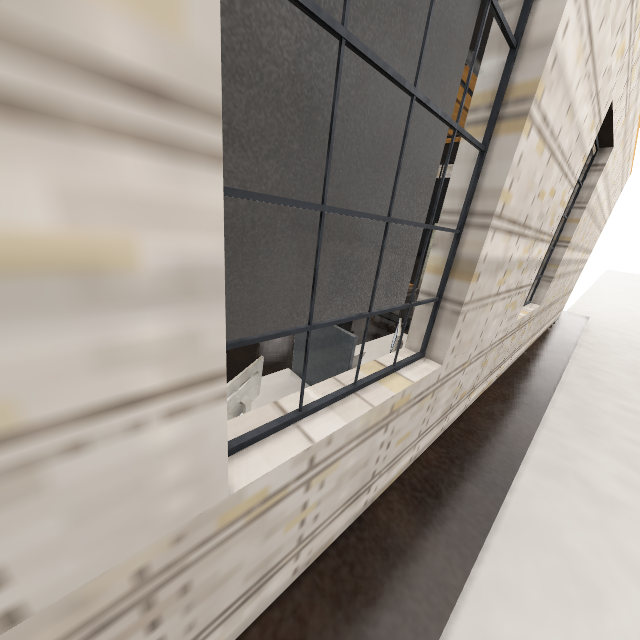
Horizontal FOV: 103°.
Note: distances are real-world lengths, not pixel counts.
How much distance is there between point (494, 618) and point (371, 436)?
1.326 meters

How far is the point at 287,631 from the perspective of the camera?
1.354 metres

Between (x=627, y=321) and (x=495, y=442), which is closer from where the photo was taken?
(x=495, y=442)

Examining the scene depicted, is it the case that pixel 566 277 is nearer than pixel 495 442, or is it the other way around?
pixel 495 442

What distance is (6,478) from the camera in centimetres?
47.1

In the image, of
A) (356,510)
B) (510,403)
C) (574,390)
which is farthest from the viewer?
(574,390)

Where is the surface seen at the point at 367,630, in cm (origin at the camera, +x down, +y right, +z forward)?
(170.8, 26.1, 139.2)

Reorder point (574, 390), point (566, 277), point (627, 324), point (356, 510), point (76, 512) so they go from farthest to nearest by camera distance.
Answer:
point (627, 324), point (566, 277), point (574, 390), point (356, 510), point (76, 512)

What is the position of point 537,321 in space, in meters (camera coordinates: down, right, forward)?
(0.030, 4.352, 5.063)

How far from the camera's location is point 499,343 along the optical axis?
3221mm

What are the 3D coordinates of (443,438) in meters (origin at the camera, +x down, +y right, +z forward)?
(1.304, 1.359, 2.785)

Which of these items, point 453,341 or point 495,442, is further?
point 495,442

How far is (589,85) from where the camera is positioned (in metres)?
1.922

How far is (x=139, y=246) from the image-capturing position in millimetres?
479

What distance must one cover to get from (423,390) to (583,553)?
175.8cm

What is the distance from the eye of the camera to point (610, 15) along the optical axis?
1.689 meters

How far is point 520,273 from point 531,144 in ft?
4.669

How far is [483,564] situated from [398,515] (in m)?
0.606

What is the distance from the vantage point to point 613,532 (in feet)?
6.896

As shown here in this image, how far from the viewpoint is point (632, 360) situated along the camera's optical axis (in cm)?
579.6

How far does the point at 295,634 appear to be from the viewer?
1.348 metres

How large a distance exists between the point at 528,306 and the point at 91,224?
5.579 m

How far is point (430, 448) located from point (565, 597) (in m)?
1.180
